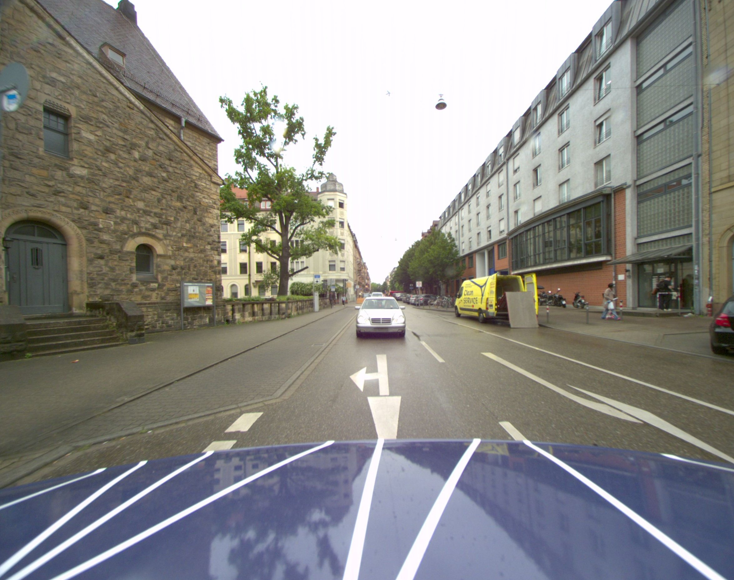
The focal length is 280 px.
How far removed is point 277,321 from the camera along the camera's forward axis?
1663 cm

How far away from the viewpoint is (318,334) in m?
11.8

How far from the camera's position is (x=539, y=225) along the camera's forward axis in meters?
22.6

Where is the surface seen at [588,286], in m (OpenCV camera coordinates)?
(15.17, -0.20, 18.58)

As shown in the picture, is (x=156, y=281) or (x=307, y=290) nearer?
(x=156, y=281)

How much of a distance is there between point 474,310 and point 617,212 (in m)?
10.6

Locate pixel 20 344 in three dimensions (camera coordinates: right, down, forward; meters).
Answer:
(-7.67, 1.23, 6.73)

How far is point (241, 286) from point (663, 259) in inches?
1989

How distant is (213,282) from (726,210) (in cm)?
2203

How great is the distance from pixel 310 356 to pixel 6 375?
593 cm

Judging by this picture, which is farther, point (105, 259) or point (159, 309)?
point (159, 309)

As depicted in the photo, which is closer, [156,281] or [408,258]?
[156,281]

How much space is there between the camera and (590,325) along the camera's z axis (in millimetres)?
11806

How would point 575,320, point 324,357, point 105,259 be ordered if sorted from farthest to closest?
1. point 575,320
2. point 105,259
3. point 324,357

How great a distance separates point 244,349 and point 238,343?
105 centimetres

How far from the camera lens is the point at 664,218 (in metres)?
13.8

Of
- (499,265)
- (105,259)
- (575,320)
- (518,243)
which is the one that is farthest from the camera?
(499,265)

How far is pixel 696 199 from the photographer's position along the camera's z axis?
12.0m

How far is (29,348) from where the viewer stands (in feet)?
23.8

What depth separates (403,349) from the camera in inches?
332

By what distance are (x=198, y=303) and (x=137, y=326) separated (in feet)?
12.2

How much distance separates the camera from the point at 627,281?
1558 centimetres

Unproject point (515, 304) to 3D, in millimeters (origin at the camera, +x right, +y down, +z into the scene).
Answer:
(6762, 693, 12502)
